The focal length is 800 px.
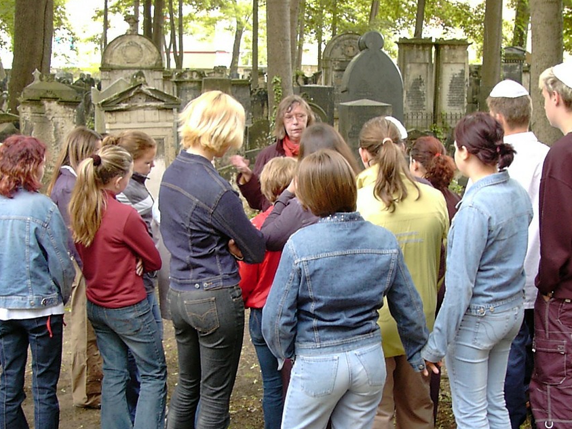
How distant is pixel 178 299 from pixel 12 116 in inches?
463

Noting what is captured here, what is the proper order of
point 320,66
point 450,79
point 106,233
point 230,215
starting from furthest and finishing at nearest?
1. point 320,66
2. point 450,79
3. point 106,233
4. point 230,215

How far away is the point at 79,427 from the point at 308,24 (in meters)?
28.1

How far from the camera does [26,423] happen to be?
4392mm

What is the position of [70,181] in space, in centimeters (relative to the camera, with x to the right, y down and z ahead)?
(-135, -20, 512)

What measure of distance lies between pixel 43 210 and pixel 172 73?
19758 mm

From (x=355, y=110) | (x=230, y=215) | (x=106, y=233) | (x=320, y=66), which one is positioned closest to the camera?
(x=230, y=215)

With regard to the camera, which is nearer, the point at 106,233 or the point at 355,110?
the point at 106,233

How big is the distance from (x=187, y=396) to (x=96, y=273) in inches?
34.9

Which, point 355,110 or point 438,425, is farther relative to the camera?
point 355,110

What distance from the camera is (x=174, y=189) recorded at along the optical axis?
3.81m

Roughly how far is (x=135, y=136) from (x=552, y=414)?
2874 millimetres

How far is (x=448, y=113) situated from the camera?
20.7 metres

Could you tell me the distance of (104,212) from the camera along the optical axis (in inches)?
172

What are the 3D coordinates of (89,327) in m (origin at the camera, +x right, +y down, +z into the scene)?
(-1.35, 0.77, 5.54)

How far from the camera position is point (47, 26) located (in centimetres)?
1684

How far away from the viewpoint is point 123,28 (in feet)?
164

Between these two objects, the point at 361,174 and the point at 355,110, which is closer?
the point at 361,174

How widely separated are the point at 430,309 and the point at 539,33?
711 cm

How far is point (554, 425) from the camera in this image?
156 inches

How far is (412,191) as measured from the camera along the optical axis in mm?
3756

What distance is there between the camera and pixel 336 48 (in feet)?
79.8

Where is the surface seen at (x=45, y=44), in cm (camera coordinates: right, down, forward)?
(-487, -344, 1679)
